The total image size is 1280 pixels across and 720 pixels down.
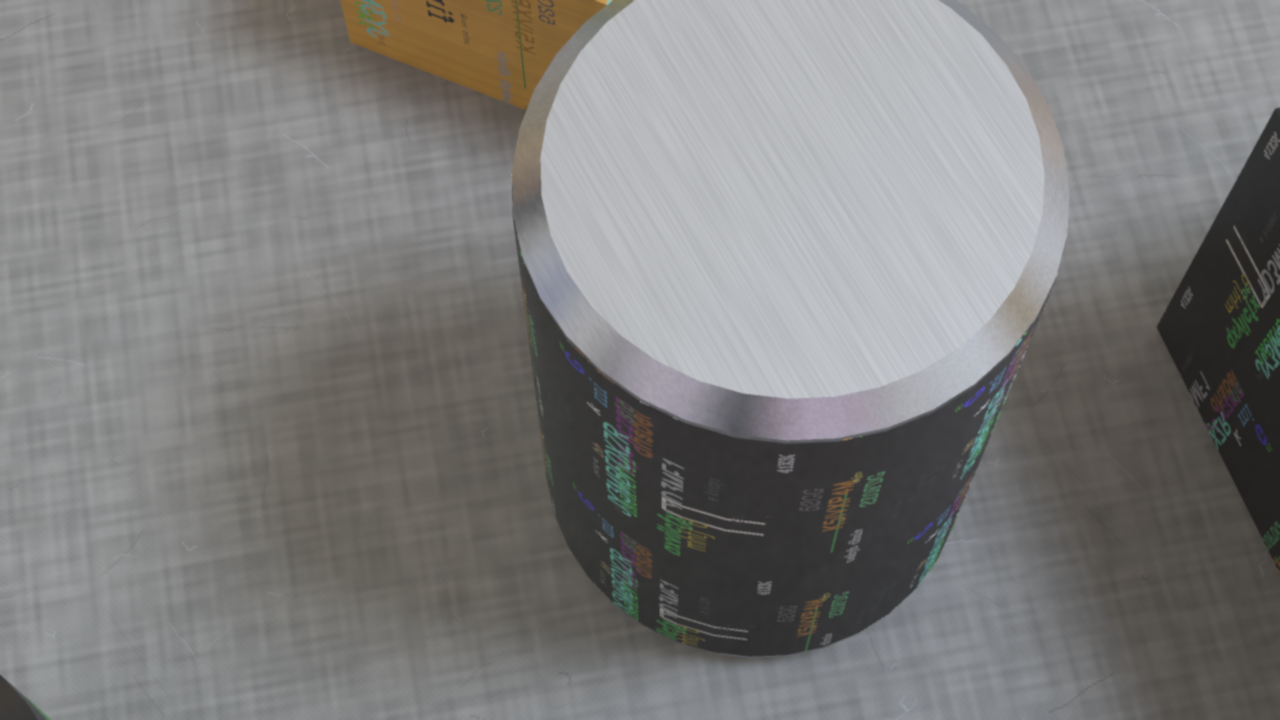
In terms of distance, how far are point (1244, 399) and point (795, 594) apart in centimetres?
9.1

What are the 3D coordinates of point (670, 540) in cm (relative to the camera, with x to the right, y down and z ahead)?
(0.5, 2.7, 30.6)

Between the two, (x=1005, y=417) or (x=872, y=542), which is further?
(x=1005, y=417)

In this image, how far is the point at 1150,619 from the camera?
0.359 meters

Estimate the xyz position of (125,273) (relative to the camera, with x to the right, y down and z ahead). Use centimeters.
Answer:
(-9.6, -1.6, 38.7)

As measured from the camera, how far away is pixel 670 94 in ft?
0.902

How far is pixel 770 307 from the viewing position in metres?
0.262

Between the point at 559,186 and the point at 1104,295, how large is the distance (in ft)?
0.495

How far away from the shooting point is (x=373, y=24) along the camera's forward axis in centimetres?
39.5

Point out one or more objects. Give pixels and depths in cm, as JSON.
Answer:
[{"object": "can", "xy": [777, 300], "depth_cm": 26.3}]

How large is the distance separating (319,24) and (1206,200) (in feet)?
0.576

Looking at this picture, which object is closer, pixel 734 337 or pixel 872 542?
pixel 734 337

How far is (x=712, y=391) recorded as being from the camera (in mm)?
258

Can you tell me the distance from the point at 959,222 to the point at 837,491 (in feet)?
0.131

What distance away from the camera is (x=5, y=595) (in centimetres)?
36.2

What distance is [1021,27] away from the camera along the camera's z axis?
0.408 m

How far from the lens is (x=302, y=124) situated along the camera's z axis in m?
0.400
